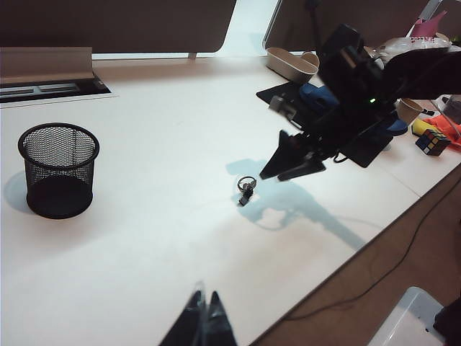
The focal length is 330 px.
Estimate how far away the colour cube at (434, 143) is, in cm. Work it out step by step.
Physical span ≈ 7.7 cm
Opposite edges: (423, 133), (442, 151)
Apparent span = √((442 - 423)² + (151 - 133)²) = 26 px
Distance = focal length · physical span / apparent span = 330 · 7.7 / 26 = 97.7 cm
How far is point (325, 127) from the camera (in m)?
0.49
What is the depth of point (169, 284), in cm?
42.5
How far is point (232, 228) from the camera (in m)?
0.53
